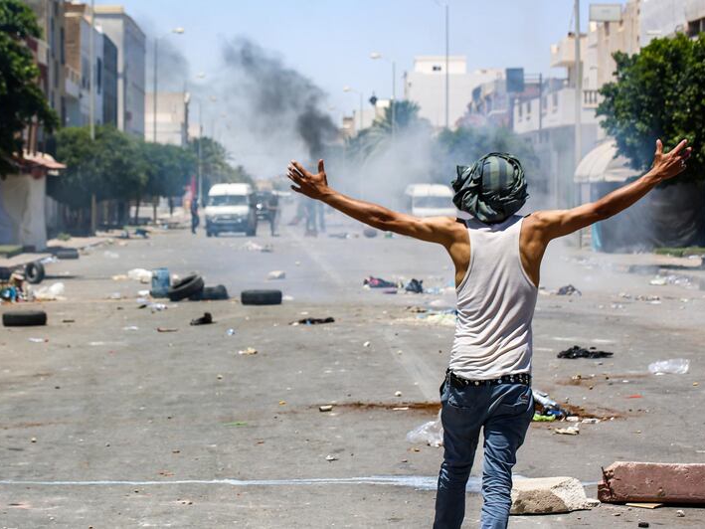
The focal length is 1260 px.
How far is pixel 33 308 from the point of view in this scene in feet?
68.2

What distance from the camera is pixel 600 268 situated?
31921mm

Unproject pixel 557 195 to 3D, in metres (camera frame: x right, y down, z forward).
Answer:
(10.04, -3.39, 61.51)

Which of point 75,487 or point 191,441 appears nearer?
point 75,487

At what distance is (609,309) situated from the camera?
1987cm

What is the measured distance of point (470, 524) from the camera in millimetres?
6216

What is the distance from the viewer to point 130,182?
199ft

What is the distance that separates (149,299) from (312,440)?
1336 cm

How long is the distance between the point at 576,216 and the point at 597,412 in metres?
5.11

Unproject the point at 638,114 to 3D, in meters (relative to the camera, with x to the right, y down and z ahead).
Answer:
(6.80, -3.55, 29.76)

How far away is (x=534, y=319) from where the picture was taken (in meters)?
17.8

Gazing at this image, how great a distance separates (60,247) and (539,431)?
1389 inches

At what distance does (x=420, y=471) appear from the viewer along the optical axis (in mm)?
7545

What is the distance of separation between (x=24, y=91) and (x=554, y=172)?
1694 inches

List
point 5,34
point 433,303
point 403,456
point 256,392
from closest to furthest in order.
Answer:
1. point 403,456
2. point 256,392
3. point 433,303
4. point 5,34

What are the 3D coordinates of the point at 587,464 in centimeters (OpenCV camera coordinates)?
(144, 123, 771)

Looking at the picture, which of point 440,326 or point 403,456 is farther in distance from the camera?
point 440,326

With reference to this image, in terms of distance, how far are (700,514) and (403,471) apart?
73.5 inches

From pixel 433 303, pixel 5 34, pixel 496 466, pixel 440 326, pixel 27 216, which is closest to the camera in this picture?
pixel 496 466

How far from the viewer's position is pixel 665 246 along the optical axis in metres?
41.0

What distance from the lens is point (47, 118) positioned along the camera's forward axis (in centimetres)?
2866

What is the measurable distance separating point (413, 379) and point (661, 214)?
30.9 metres

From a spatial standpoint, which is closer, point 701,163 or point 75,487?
point 75,487
